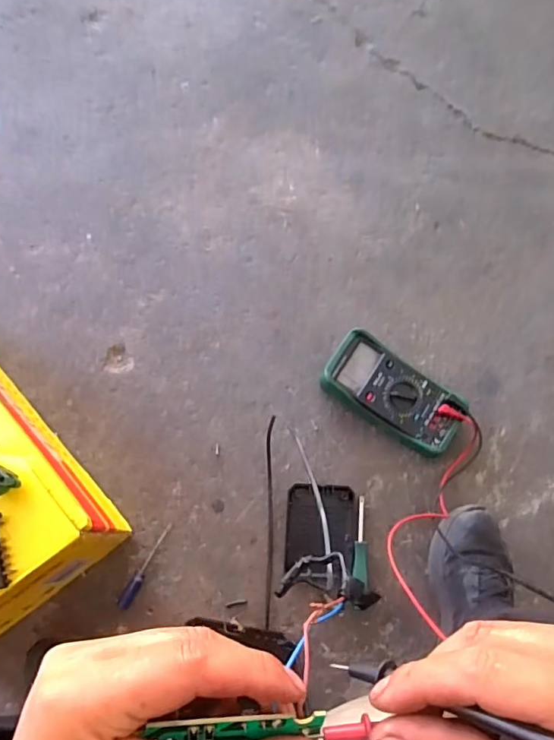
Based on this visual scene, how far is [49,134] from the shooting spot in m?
0.88

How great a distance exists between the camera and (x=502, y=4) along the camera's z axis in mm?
995

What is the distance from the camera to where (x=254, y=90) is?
3.024 ft

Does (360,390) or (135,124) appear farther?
(135,124)

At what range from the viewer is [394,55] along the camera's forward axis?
0.96m

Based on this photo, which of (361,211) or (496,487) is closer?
(496,487)

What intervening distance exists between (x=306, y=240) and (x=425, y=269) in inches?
7.26

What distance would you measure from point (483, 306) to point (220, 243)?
406mm

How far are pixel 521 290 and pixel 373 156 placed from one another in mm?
308

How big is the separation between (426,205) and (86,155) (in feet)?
1.68

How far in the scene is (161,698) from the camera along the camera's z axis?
0.530 feet

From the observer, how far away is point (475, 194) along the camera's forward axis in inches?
34.80

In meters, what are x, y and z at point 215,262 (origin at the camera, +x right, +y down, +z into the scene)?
(-0.088, -0.146, 0.830)

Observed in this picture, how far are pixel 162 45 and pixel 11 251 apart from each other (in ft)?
1.30

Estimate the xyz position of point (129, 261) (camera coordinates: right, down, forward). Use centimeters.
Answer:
(-21.1, -14.5, 82.5)

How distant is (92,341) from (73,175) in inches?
9.98

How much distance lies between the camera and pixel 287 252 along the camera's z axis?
84.4 centimetres

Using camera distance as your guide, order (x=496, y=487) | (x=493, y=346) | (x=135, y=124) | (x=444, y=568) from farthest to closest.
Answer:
1. (x=135, y=124)
2. (x=493, y=346)
3. (x=496, y=487)
4. (x=444, y=568)

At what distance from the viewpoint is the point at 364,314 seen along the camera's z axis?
816 mm

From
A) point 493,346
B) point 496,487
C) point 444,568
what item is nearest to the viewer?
point 444,568

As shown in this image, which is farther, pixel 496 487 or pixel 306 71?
pixel 306 71

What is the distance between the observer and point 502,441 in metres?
0.76

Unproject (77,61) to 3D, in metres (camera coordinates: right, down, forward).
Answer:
(-0.296, -0.443, 0.923)
